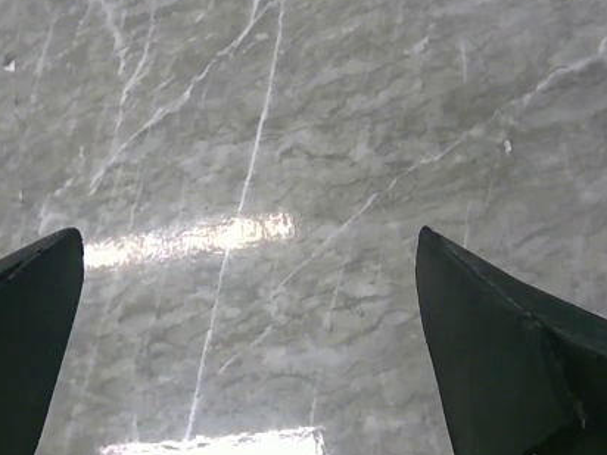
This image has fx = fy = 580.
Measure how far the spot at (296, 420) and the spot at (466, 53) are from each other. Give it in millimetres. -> about 250 millimeters
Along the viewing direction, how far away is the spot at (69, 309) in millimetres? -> about 143 millimeters
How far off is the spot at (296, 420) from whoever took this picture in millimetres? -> about 364 millimeters
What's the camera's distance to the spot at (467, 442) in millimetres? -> about 117 millimeters
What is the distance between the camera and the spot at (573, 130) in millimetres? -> about 347 millimeters
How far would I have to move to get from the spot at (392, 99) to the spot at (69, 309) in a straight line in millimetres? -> about 273 millimeters
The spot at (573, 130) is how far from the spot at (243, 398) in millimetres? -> about 257 millimeters
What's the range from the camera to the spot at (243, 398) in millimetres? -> about 372 millimeters
